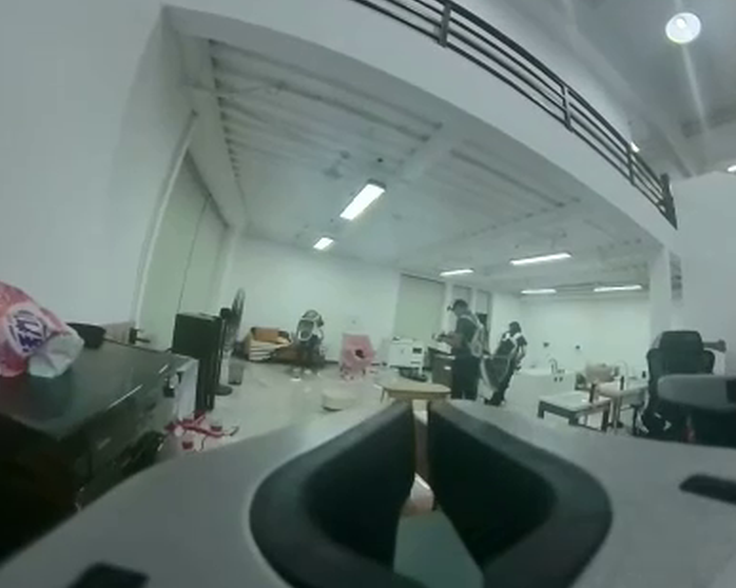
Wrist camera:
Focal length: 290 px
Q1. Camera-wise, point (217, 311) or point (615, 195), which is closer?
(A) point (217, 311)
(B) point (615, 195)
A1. B

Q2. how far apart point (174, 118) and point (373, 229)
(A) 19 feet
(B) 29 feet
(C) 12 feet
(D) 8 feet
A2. C

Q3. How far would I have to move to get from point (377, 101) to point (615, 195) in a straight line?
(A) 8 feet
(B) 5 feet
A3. A

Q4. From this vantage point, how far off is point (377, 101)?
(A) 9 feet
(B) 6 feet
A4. B

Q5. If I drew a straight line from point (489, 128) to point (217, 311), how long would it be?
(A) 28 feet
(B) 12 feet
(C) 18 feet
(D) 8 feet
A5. C

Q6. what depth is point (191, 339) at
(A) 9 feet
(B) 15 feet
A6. A

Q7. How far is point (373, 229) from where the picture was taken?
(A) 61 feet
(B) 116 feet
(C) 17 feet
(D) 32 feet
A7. C

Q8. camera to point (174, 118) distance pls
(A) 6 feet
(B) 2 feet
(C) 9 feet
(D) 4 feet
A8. A

